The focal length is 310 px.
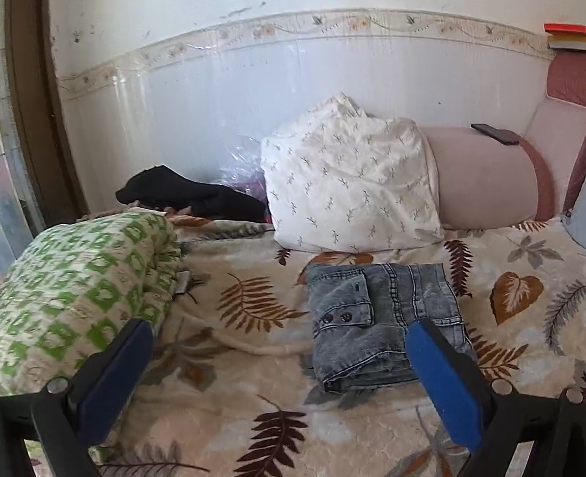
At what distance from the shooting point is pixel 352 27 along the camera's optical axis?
2.496ft

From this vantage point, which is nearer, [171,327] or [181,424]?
[181,424]

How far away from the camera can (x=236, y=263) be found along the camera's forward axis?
0.631m

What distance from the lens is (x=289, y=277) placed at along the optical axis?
1.928 feet

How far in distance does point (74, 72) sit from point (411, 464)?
1.485 meters

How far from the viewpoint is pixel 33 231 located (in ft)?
2.569

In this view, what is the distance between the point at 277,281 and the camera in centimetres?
57.4

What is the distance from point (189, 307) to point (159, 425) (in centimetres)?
24.2

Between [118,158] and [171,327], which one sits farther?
[118,158]

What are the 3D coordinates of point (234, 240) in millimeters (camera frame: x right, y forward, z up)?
(-130, 674, -4)

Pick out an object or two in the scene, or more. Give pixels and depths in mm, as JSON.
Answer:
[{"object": "phone", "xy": [496, 133], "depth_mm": 763}, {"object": "green-and-white folded blanket", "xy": [85, 287], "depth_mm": 308}, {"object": "white pillow", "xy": [353, 178], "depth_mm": 625}, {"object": "pink bolster", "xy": [487, 178], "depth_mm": 669}, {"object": "leaf-patterned bedspread", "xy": [283, 446], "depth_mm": 285}, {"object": "black garment", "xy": [189, 193], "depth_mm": 748}]

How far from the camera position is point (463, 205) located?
2.229 ft

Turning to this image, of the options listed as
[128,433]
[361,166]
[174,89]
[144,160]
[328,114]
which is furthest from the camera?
[144,160]

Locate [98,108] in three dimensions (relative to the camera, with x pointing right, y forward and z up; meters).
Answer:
(-0.746, 0.926, 0.503)

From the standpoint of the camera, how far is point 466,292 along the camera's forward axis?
486 mm

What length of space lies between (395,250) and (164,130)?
2.795ft

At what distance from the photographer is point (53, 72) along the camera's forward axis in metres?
0.757

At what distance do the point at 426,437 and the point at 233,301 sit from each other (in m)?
0.384
